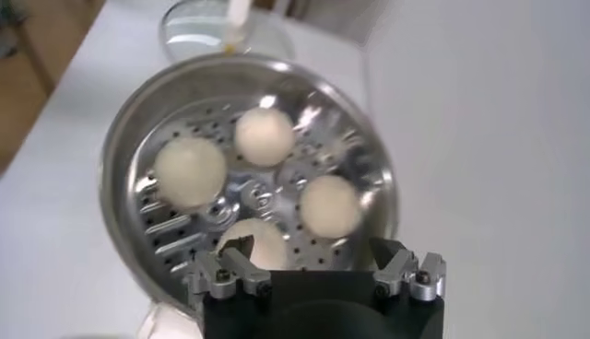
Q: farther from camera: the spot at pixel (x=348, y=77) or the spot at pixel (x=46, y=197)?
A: the spot at pixel (x=348, y=77)
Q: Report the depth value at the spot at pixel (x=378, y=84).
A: 72.5 centimeters
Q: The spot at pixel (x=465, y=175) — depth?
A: 43.3 centimeters
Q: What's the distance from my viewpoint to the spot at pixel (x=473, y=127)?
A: 43.5 centimeters
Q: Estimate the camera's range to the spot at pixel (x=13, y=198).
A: 40.2 centimeters
